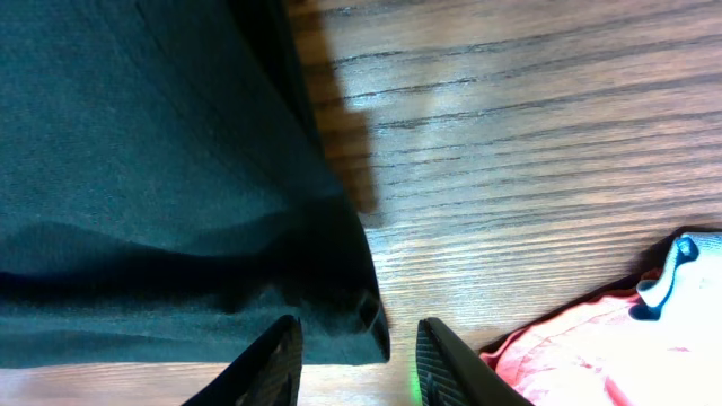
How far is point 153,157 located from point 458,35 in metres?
0.07

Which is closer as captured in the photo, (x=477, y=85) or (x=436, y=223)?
(x=477, y=85)

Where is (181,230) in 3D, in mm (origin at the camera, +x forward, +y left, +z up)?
(109, 53, -9)

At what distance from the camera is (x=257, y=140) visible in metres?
0.09

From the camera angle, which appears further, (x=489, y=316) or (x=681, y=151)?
(x=489, y=316)

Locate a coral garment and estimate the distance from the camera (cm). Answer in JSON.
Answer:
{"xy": [587, 350], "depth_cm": 17.8}

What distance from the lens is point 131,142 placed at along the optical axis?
0.282 feet

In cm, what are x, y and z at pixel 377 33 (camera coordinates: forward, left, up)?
(7.3, -0.4, 3.4)

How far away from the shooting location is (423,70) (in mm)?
78

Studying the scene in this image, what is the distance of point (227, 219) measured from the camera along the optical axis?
0.10m

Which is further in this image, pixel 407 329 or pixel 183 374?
pixel 183 374

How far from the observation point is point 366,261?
4.79 inches

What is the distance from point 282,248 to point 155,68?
2.42 inches

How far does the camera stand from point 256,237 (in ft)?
0.36

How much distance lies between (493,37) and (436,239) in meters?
0.07

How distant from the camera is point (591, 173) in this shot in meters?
0.10

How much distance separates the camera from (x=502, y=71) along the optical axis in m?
0.08

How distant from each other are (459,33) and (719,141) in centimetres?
7.1
